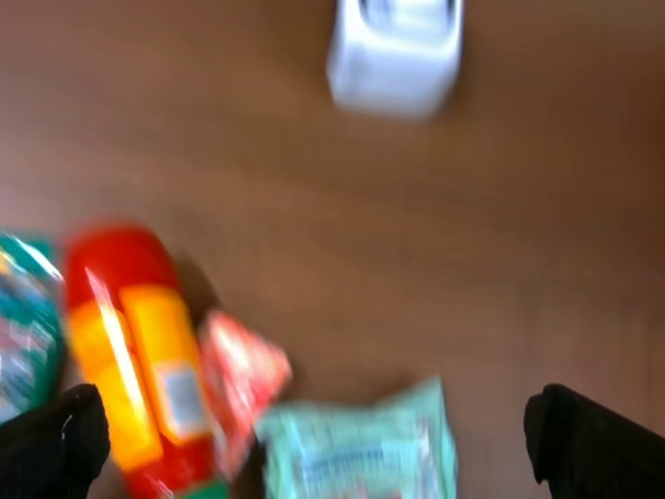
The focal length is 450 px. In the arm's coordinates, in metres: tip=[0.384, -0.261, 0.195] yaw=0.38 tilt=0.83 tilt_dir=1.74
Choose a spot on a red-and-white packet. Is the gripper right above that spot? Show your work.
Red-and-white packet: at (247, 372)
Going straight down, the gripper lands at: (251, 413)
Error right in the picture ≈ -0.005 m
Error up in the picture ≈ 0.023 m
Picture right, in the arm's axes = (cos(yaw), sin(yaw)) = (cos(0.38), sin(0.38)) = (0.929, 0.371)
Picture up, in the arm's axes = (-sin(yaw), cos(yaw)) = (-0.371, 0.929)
Move = error right * picture right + error up * picture up = -0.005 * (0.929, 0.371) + 0.023 * (-0.371, 0.929) = (-0.013, 0.020) m
Target = tip + move = (0.384, -0.261) + (-0.013, 0.020) = (0.371, -0.241) m
Distance to move = sqrt((-0.013)^2 + 0.020^2) = 0.024 m
Lined up (within 0.02 m)? 0.024 >= 0.02, so no
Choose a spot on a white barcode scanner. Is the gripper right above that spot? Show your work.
White barcode scanner: at (395, 53)
Going straight down, the gripper lands at: (251, 413)
Error right in the picture ≈ 0.084 m
Error up in the picture ≈ 0.246 m
Picture right, in the arm's axes = (cos(yaw), sin(yaw)) = (cos(0.38), sin(0.38)) = (0.929, 0.371)
Picture up, in the arm's axes = (-sin(yaw), cos(yaw)) = (-0.371, 0.929)
Move = error right * picture right + error up * picture up = 0.084 * (0.929, 0.371) + 0.246 * (-0.371, 0.929) = (-0.013, 0.260) m
Target = tip + move = (0.384, -0.261) + (-0.013, 0.260) = (0.371, -0.001) m
Distance to move = sqrt((-0.013)^2 + 0.260^2) = 0.260 m
Lined up (within 0.02 m)? 0.260 >= 0.02, so no
